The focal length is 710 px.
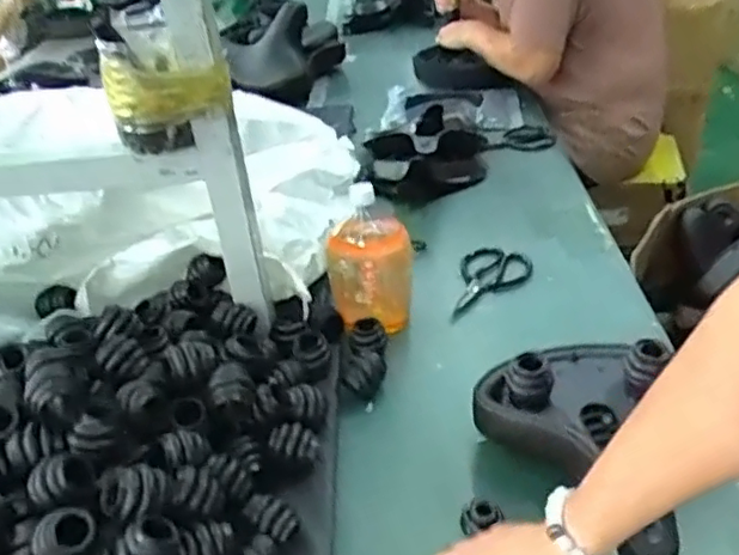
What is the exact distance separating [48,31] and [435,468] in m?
2.328

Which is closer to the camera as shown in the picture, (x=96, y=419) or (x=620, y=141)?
(x=96, y=419)

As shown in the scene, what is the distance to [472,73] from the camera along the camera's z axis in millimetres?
1832

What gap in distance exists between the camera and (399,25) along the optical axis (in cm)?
270.3

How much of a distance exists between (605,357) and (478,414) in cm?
17.4

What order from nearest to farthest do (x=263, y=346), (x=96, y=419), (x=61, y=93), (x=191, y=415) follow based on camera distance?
1. (x=96, y=419)
2. (x=191, y=415)
3. (x=263, y=346)
4. (x=61, y=93)

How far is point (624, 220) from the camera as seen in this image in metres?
2.515

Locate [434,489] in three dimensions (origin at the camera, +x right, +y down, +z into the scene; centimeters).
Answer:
(7.7, 25.0, 83.5)

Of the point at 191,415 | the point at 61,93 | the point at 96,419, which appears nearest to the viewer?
the point at 96,419

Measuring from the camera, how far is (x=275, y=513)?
25.62 inches

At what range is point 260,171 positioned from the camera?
129.8 cm

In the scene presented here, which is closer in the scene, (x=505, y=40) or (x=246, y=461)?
(x=246, y=461)

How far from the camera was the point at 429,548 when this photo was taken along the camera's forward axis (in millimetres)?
795

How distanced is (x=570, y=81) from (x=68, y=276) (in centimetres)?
124.9

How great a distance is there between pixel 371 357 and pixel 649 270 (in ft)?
1.898

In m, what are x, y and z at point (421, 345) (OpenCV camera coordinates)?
(0.068, 0.088, 0.924)

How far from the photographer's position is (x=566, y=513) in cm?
50.4

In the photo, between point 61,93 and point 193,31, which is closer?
point 193,31

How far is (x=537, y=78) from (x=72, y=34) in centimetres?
178.2

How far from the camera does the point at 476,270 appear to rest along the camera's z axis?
1.055 meters

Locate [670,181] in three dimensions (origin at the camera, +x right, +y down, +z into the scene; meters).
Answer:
(0.796, -0.255, 1.877)

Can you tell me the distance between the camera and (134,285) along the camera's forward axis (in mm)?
962

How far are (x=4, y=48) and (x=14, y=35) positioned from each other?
3.44 inches
